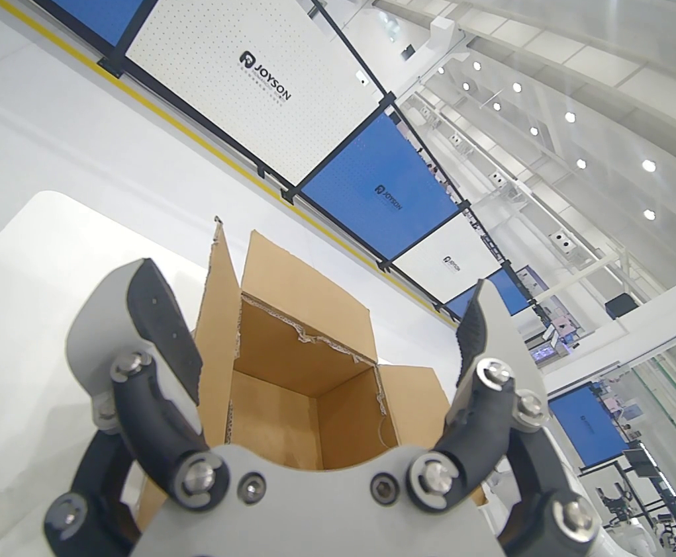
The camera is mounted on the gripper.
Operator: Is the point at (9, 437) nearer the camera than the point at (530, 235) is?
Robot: Yes.
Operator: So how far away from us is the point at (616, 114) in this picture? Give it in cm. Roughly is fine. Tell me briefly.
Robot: The point at (616, 114) sits about 500 cm away.
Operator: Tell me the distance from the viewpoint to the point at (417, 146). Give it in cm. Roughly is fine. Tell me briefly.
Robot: 269 cm from the camera.
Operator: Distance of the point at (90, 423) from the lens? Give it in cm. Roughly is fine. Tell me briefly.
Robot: Maybe 33 cm.
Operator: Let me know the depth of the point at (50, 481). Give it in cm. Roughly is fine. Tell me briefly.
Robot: 28 cm or so.
